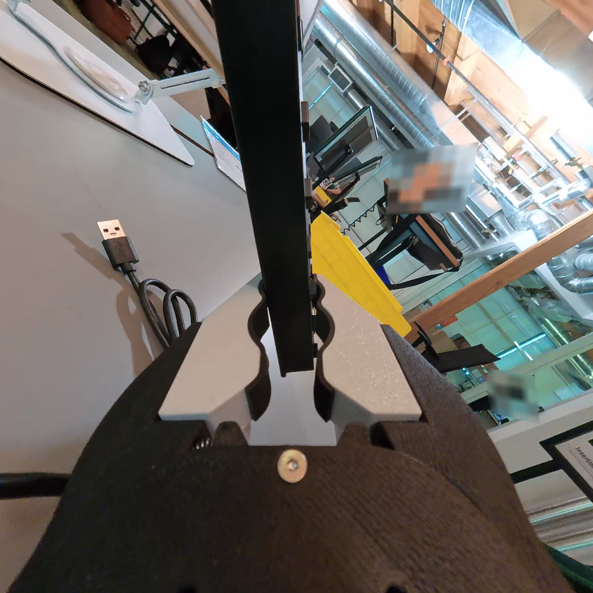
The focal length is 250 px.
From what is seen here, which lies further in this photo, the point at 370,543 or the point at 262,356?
the point at 262,356

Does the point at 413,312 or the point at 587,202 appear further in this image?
the point at 413,312

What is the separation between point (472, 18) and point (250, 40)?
3347 millimetres

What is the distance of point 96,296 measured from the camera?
14.0 cm

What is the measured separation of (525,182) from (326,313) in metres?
4.97

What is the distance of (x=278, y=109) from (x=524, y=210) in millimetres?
5067

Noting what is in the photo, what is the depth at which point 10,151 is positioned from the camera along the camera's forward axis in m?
0.15

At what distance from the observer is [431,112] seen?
4047 mm

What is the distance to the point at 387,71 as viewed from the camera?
14.078 feet

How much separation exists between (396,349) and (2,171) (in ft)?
0.75

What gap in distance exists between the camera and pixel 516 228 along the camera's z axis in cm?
391.7

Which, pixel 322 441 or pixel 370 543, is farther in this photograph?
pixel 322 441

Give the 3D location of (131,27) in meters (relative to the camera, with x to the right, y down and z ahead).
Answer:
(-1.984, -3.233, 2.995)

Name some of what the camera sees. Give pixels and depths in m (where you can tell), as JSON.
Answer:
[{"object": "black USB-A cable", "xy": [117, 247]}, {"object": "yellow bin", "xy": [349, 276], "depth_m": 0.477}, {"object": "long black USB hub", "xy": [269, 166], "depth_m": 0.083}, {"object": "white mat", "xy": [96, 106], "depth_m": 0.260}]

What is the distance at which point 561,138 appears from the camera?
7.099 feet

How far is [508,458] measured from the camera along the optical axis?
7.788 ft

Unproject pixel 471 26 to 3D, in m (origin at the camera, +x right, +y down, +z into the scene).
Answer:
(1.496, -2.302, 2.123)

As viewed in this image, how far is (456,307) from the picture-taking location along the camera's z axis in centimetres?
265.1
